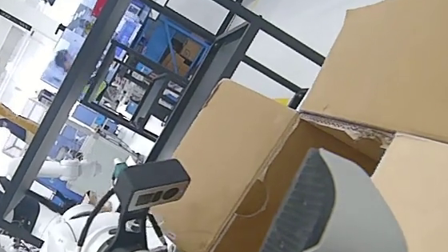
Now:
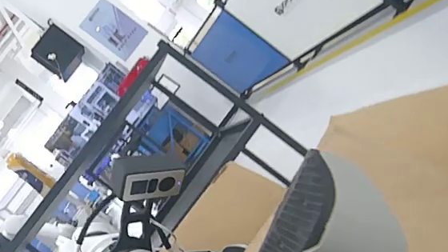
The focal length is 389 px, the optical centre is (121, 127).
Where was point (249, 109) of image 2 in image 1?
[245, 13]
